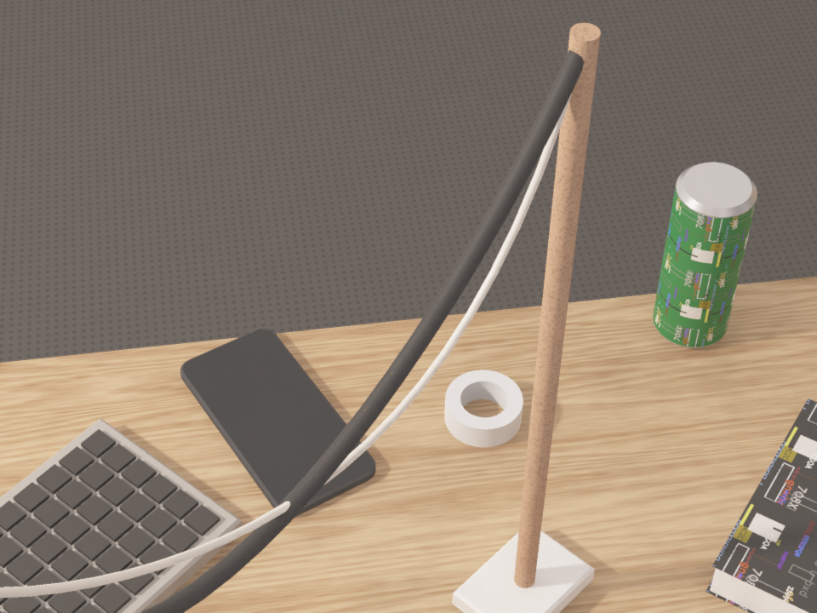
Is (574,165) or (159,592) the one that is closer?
(574,165)

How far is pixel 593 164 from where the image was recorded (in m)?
2.269

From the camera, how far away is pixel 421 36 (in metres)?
2.475

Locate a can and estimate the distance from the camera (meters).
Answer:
[703,254], 1.046 meters

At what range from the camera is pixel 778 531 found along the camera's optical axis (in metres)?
0.974

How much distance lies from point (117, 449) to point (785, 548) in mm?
428

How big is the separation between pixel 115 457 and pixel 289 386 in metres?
0.129

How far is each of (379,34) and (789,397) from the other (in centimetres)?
150.5

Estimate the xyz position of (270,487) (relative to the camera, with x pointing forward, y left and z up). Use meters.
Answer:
(1.019, 0.089, -0.116)

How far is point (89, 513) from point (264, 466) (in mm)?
115

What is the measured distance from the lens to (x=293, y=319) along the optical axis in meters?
2.053

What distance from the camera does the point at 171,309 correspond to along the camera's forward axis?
2.063 metres

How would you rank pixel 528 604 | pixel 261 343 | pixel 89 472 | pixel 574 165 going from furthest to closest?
pixel 261 343
pixel 89 472
pixel 528 604
pixel 574 165

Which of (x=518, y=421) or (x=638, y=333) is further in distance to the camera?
(x=638, y=333)

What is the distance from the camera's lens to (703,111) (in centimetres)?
235.3

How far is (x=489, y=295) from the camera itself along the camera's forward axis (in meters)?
2.086

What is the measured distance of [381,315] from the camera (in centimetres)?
205.9

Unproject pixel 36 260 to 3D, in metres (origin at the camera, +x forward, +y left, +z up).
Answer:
(2.124, 0.500, 0.062)
